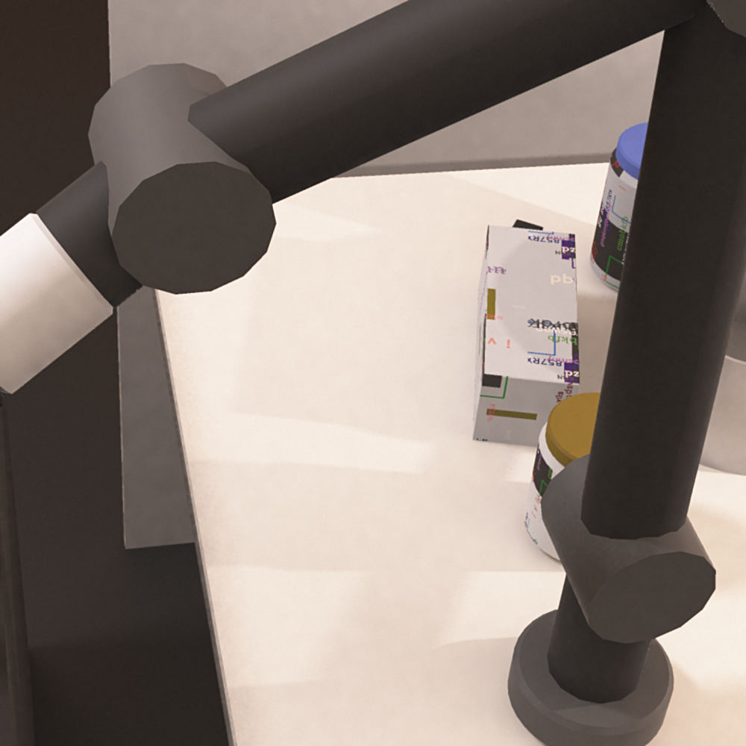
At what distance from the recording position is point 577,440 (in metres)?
1.214

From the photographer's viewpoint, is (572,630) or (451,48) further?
(572,630)

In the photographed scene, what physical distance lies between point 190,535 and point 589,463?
1.181 meters

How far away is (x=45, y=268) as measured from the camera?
0.853m

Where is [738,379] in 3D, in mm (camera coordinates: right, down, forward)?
(279, 5, 1289)

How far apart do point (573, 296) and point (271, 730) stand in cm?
46.2

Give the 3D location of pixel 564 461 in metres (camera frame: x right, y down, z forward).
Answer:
(0.137, 0.063, 1.209)

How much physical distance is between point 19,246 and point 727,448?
0.677m

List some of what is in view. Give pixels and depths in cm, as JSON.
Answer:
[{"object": "box", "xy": [524, 333], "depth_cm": 135.2}]

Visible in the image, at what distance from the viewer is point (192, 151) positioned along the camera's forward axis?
838mm

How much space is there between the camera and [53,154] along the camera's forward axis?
9.023 ft

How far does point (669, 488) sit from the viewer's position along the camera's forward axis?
992 mm

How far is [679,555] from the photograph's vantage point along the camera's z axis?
1016 mm

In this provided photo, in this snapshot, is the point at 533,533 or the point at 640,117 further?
the point at 640,117

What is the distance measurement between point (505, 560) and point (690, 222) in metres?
0.464

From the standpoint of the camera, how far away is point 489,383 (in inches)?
51.85

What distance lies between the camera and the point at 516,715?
1.154 m

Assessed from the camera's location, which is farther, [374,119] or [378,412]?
[378,412]
